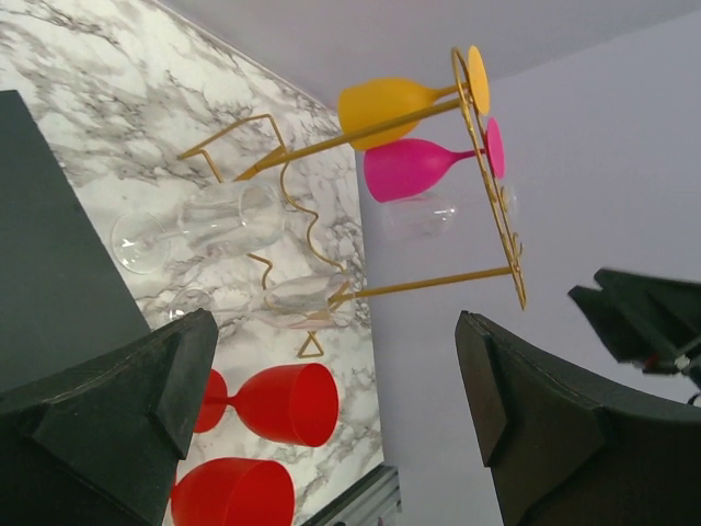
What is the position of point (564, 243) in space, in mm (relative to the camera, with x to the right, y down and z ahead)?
(365, -43, 741)

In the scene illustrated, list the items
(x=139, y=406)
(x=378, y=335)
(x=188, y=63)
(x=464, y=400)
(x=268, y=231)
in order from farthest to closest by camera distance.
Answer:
1. (x=378, y=335)
2. (x=464, y=400)
3. (x=188, y=63)
4. (x=268, y=231)
5. (x=139, y=406)

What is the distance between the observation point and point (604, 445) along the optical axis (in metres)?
0.064

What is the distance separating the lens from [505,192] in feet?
1.840

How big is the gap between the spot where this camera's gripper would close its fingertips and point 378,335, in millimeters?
781

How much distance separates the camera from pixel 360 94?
523 mm

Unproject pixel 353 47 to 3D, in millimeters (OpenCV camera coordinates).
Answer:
(-2, -352, 681)

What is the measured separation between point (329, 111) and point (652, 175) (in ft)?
1.902

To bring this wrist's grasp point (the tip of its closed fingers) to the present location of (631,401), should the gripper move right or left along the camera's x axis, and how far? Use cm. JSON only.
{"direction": "right", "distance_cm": 5.4}

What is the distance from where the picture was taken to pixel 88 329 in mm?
367

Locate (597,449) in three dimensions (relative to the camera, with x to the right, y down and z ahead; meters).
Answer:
(0.038, 0.028, 0.066)

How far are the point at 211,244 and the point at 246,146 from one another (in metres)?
0.300

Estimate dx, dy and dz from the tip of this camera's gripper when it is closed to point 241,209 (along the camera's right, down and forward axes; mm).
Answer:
(-87, -67, 207)

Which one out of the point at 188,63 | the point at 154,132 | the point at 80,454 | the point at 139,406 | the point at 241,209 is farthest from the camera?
the point at 188,63

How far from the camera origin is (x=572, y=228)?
73.6 centimetres

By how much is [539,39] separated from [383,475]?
33.33 inches

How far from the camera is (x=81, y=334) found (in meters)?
0.362

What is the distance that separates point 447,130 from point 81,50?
0.636 m

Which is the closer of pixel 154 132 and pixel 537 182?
pixel 154 132

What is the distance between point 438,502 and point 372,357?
12.20 inches

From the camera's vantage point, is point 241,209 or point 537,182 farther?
point 537,182

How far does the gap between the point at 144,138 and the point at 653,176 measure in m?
0.742

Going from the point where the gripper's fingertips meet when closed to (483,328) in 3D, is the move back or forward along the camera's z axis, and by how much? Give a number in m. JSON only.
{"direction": "back", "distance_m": 0.024}

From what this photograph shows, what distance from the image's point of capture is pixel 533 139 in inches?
30.51

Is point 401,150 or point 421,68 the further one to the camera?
point 421,68

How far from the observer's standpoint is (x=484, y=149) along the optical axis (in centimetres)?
50.5

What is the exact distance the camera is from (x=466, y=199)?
0.835 metres
